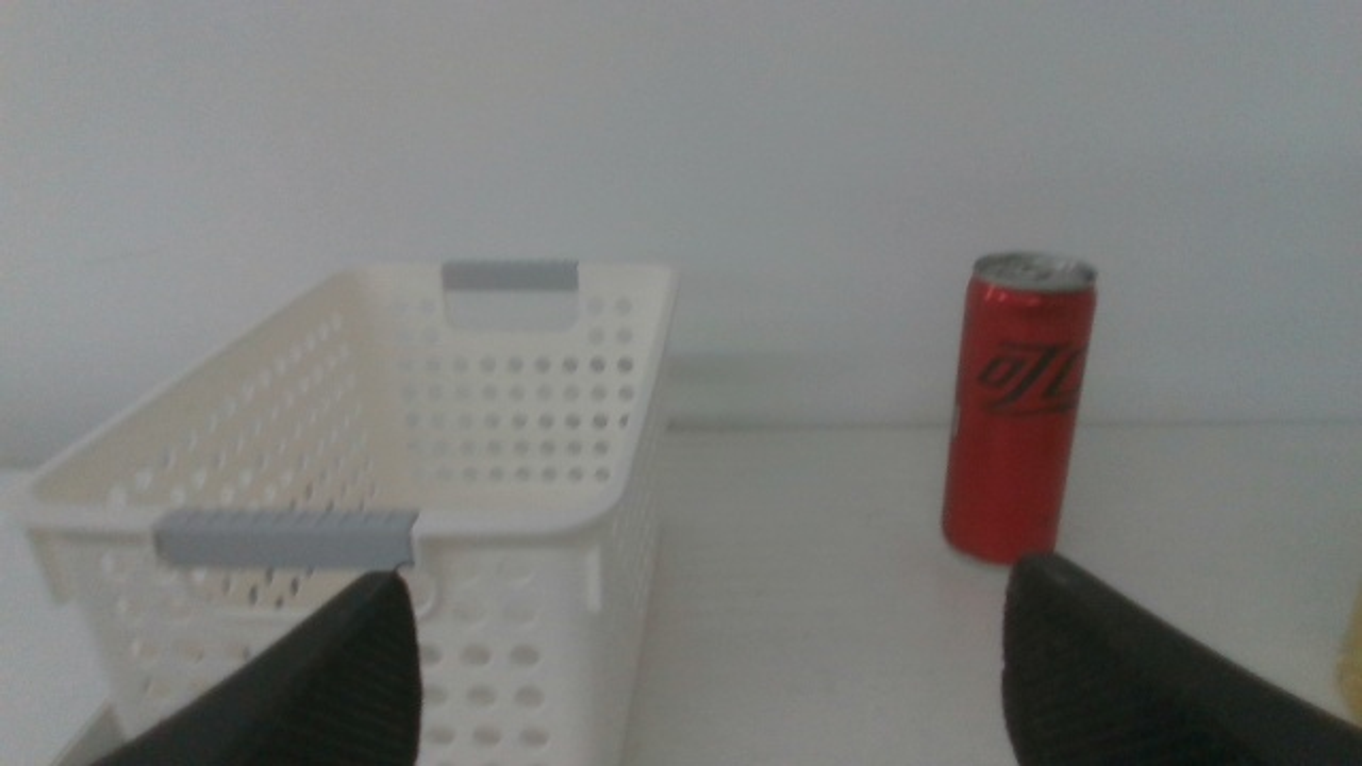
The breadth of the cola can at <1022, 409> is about 5cm.
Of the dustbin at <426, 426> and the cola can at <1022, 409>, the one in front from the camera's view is the cola can.
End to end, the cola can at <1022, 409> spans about 15cm.
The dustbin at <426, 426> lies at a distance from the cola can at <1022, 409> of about 32cm.
